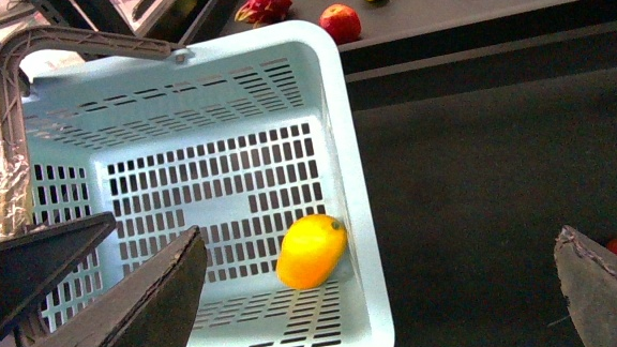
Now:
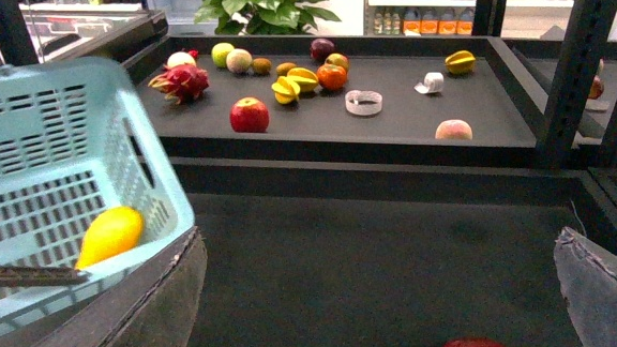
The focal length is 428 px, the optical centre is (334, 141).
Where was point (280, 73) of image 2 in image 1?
out of view
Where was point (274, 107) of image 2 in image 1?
[363, 7]
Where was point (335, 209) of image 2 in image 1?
[452, 107]
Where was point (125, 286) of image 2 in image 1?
on the gripper
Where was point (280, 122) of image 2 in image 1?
[372, 23]
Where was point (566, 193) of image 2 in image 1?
out of view
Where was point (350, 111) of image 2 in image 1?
out of view
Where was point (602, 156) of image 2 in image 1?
out of view
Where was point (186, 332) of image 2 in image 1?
on the gripper
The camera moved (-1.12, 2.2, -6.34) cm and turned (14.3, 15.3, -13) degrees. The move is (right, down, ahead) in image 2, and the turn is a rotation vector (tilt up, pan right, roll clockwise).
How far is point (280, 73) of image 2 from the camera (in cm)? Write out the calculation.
Match in image 1: out of view, so can't triangulate
Estimated depth ≈ 131.4 cm
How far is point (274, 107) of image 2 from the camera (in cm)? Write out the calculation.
Match in image 1: (363, 7)
Lens distortion: small
With the camera's turn undone = (363, 7) rotated by (-14.3, -15.3, 13) degrees = (266, 114)
Disparity in x = 266 - 274 = -8 px, too small to triangulate
Estimated depth ≈ 117.5 cm
